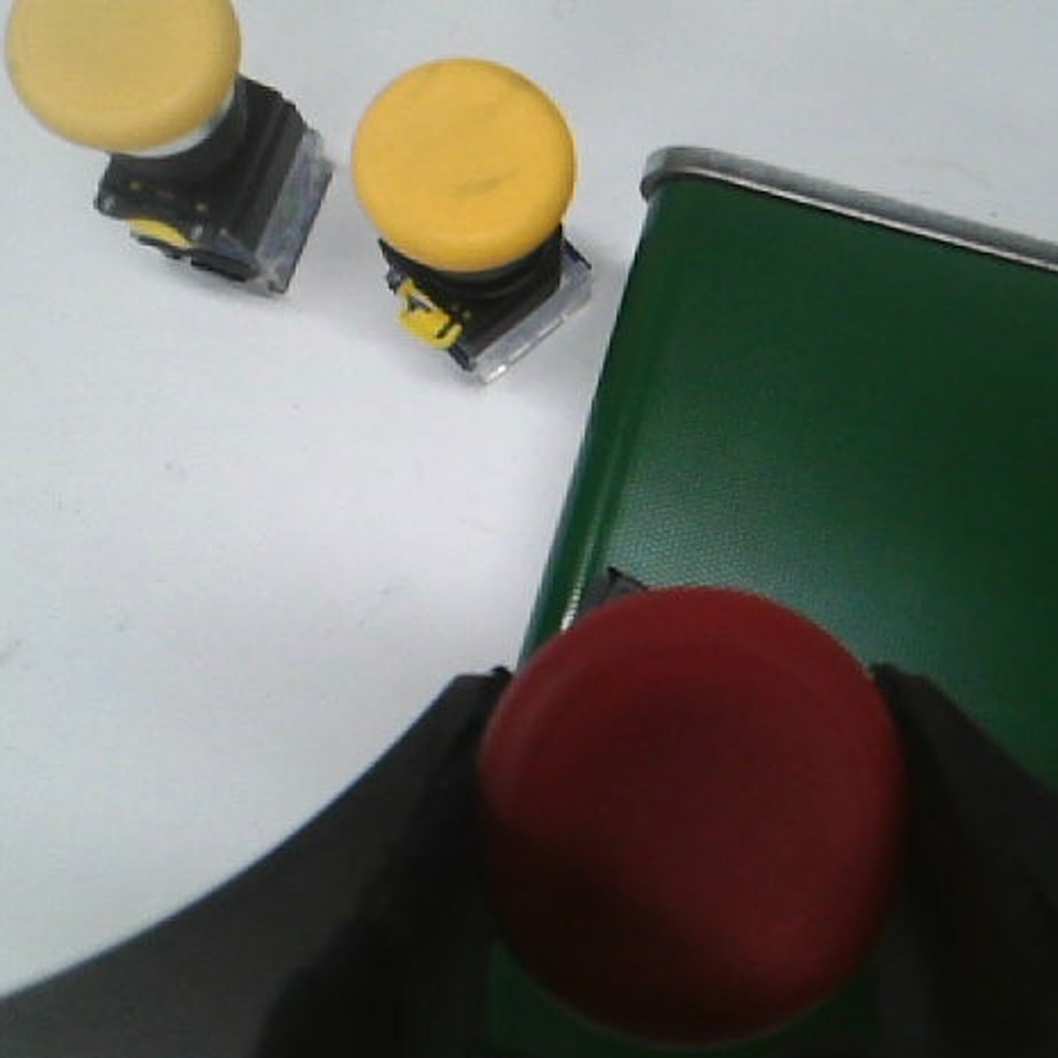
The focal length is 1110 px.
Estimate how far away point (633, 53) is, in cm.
27.9
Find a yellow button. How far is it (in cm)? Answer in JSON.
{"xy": [460, 149], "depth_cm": 19.2}
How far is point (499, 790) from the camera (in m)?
0.103
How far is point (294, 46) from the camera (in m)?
0.273
